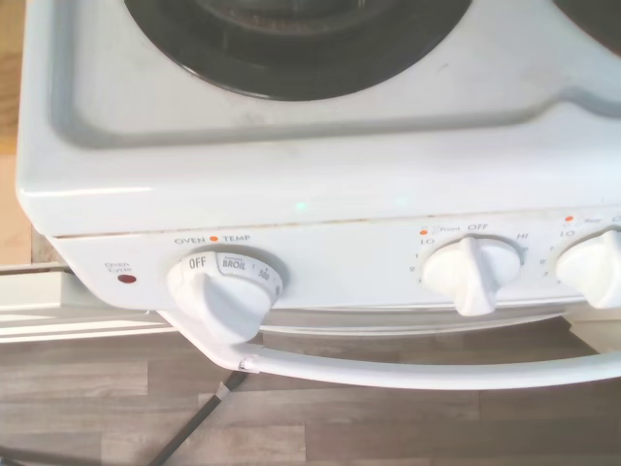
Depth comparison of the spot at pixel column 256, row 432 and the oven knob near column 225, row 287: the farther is the spot at pixel column 256, row 432.
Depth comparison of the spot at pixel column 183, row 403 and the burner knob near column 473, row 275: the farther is the spot at pixel column 183, row 403.
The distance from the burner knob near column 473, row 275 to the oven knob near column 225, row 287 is 12 cm.
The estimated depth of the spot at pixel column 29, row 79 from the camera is 27 cm.
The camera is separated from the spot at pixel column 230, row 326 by 30 cm.
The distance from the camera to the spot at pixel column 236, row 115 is 28 cm.
